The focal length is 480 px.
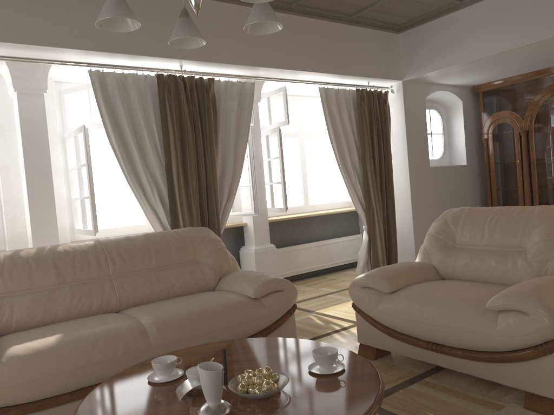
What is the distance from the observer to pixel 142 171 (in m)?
4.01

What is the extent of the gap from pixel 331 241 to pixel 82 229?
9.99 feet

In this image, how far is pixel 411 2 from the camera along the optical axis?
4.87 meters

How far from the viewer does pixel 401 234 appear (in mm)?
5964

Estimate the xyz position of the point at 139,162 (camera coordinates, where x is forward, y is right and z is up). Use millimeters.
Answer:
(3994, -1146, 376)

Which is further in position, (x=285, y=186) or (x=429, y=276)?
(x=285, y=186)

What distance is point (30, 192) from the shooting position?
3.86 m

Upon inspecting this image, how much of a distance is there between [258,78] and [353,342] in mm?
2647

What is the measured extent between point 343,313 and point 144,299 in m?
1.82

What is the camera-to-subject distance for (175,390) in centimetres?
185

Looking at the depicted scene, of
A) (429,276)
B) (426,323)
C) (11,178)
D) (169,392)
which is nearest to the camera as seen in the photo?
(169,392)

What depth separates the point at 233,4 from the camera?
4388mm

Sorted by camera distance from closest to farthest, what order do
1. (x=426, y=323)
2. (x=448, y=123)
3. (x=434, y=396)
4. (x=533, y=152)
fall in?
(x=434, y=396)
(x=426, y=323)
(x=533, y=152)
(x=448, y=123)

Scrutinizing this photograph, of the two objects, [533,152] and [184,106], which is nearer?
[184,106]

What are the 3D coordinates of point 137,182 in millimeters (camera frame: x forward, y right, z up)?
(4004, -1167, 210)

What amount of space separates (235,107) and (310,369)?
123 inches

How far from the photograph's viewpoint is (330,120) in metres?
5.27

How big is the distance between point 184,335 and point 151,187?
171cm

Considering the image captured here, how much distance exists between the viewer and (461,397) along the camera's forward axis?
8.00ft

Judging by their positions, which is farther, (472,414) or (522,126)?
(522,126)

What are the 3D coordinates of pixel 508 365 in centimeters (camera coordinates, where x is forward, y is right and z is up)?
(233, 112, -76)

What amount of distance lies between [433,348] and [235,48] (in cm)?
309

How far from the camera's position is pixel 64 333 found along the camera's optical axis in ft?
8.22
